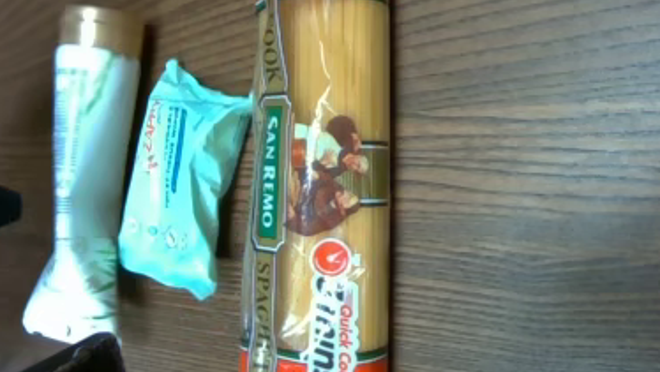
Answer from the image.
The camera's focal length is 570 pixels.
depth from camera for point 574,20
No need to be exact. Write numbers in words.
twenty-six centimetres
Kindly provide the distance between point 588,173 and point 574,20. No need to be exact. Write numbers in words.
seven centimetres
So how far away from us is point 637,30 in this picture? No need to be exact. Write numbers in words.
twenty-four centimetres
